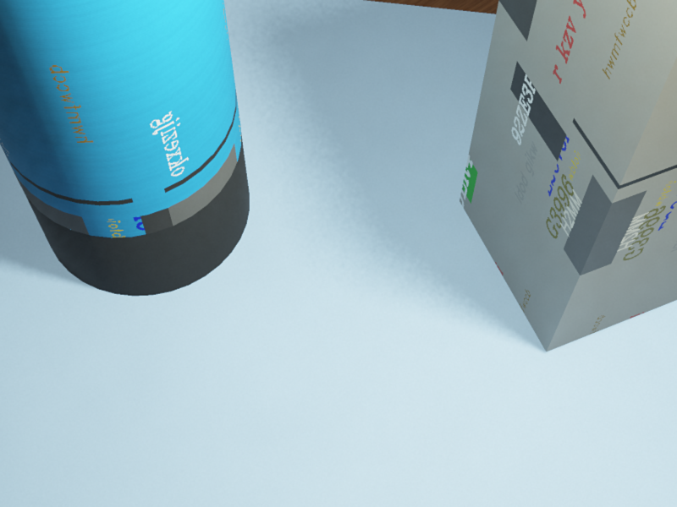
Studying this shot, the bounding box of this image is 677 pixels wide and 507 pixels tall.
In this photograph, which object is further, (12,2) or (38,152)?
(38,152)

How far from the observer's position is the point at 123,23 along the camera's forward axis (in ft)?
0.78

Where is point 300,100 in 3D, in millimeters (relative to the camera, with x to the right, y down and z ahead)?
(-15, -61, 393)

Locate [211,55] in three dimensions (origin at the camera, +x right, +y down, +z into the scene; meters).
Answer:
(-0.035, -0.055, 0.275)

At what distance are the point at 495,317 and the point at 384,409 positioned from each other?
52 millimetres

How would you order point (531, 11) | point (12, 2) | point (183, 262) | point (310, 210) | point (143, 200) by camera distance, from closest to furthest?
point (12, 2)
point (531, 11)
point (143, 200)
point (183, 262)
point (310, 210)

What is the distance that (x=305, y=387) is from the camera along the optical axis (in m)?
0.33

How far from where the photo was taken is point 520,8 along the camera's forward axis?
0.27m

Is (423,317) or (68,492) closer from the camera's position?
(68,492)

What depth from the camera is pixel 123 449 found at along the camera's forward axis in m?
0.32

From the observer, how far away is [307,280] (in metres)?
0.35

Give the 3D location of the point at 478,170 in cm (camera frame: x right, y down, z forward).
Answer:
(4.8, -2.9, 33.8)

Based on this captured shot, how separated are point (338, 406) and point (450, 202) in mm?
91

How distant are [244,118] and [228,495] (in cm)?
15.0

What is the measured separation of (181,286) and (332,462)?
0.274 ft

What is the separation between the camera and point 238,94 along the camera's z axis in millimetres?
394

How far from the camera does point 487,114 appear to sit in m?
0.32

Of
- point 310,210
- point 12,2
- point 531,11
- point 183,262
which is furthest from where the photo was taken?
point 310,210

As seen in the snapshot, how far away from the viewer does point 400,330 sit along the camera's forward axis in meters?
0.34

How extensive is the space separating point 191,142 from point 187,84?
24mm

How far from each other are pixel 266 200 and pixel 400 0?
95.5cm

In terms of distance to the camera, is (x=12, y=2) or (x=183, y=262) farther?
(x=183, y=262)

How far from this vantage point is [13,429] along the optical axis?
0.32 metres
